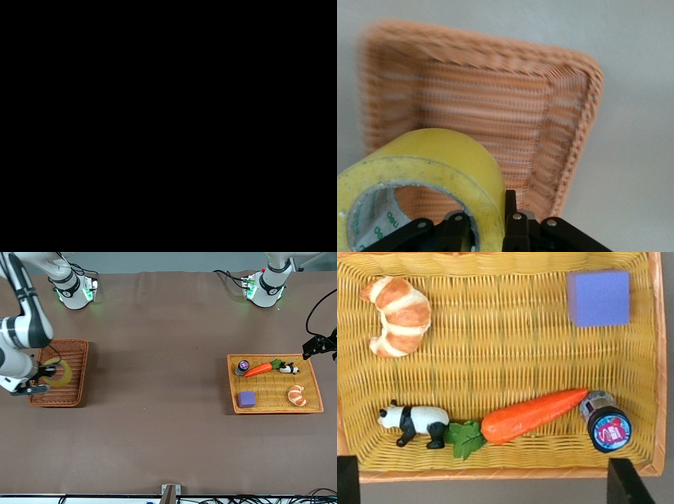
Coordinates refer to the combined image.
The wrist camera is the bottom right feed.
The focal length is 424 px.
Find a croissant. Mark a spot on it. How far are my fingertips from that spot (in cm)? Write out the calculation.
Where the fingertips would meet: at (483, 483), depth ≈ 16.4 cm
Croissant: at (399, 315), depth ≈ 49.4 cm
Ahead = object depth − fingertip depth = 49.4 − 16.4 = 33.0 cm
Right of the fingertips ≈ -11.8 cm
Down from the fingertips ≈ -7.1 cm
Distance = √(ahead² + right² + down²) = √(33.0² + (-11.8)² + (-7.1)²) = 35.8 cm
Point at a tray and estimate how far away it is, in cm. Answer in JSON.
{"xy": [490, 252], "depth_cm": 48.4}
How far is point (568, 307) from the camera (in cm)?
52.8
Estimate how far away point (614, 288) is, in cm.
47.9
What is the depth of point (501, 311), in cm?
54.5
